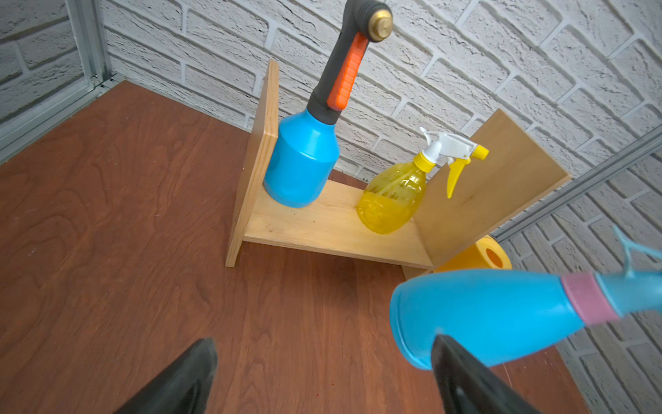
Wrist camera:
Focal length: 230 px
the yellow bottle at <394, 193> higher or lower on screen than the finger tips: higher
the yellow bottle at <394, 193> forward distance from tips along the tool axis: 275 mm
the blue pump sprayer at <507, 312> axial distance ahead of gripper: 55 mm
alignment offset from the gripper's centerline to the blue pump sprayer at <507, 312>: 129 mm to the right, 46 mm down
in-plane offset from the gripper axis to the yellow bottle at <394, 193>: 107 mm to the right, 50 mm down
